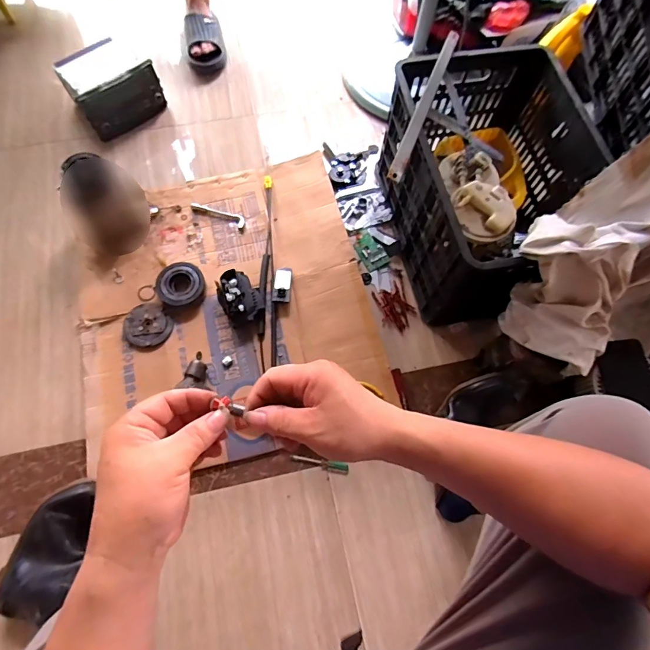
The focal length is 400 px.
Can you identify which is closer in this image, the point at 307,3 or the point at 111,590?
the point at 111,590

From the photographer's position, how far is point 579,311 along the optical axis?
2.249 feet

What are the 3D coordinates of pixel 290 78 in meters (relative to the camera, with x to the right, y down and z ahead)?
(-0.104, -0.732, 1.206)

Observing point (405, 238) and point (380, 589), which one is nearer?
point (380, 589)

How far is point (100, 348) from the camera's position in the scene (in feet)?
2.859

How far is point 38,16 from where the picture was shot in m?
1.299

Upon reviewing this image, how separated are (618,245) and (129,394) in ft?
3.035

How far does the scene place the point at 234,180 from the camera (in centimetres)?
104.0

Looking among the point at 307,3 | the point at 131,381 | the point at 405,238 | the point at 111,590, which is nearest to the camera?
the point at 111,590

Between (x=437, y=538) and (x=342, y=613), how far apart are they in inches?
8.89

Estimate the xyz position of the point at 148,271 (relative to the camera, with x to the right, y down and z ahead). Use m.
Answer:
(-0.417, -0.127, 0.945)

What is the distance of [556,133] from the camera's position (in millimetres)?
864

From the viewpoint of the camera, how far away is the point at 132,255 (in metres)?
0.960

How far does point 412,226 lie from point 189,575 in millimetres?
836

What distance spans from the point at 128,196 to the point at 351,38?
2.867ft

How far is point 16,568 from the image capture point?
654 millimetres

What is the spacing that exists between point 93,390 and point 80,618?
683mm

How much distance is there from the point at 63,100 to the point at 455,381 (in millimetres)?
1330

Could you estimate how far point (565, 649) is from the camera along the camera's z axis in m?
0.362

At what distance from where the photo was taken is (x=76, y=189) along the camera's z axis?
0.858 m

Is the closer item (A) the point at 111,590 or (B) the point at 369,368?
(A) the point at 111,590

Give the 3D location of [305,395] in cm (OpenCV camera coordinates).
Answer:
(-1.6, 5.6, 31.8)

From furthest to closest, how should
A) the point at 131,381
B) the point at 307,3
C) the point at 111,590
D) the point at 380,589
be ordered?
the point at 307,3, the point at 131,381, the point at 380,589, the point at 111,590
